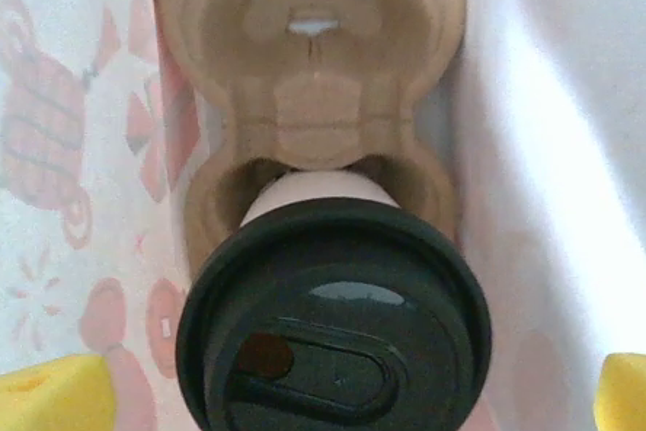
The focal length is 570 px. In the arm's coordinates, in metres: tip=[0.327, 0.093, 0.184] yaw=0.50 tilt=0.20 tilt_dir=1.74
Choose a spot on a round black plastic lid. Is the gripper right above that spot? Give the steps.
Round black plastic lid: pixel (332, 356)
Going straight down, the gripper lands at: (339, 260)
Gap right in the image ≈ -0.003 m
Gap up in the image ≈ -0.028 m
Image right, in the arm's axes = (cos(yaw), sin(yaw)) = (cos(0.50), sin(0.50)) = (0.878, 0.479)
Image up, in the arm's axes = (-sin(yaw), cos(yaw)) = (-0.479, 0.878)
Move = gap right × image right + gap up × image up = -0.003 × (0.878, 0.479) + (-0.028) × (-0.479, 0.878) = (0.011, -0.026) m
Goal = tip + move = (0.327, 0.093) + (0.011, -0.026) = (0.338, 0.067) m
Length of the move = √(0.011² + (-0.026)²) = 0.028 m
Lined up (within 0.02 m)? 0.028 ≥ 0.02, so no
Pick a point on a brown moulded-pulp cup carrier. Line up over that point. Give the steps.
Brown moulded-pulp cup carrier: pixel (307, 34)
Going straight down, the gripper lands at: (339, 260)
Gap right in the image ≈ -0.008 m
Gap up in the image ≈ 0.051 m
Image right, in the arm's axes = (cos(yaw), sin(yaw)) = (cos(0.50), sin(0.50)) = (0.878, 0.479)
Image up, in the arm's axes = (-sin(yaw), cos(yaw)) = (-0.479, 0.878)
Move = gap right × image right + gap up × image up = -0.008 × (0.878, 0.479) + 0.051 × (-0.479, 0.878) = (-0.031, 0.041) m
Goal = tip + move = (0.327, 0.093) + (-0.031, 0.041) = (0.296, 0.134) m
Length of the move = √((-0.031)² + 0.041²) = 0.051 m
Lined up to begin with (within 0.02 m)? 0.051 ≥ 0.02, so no
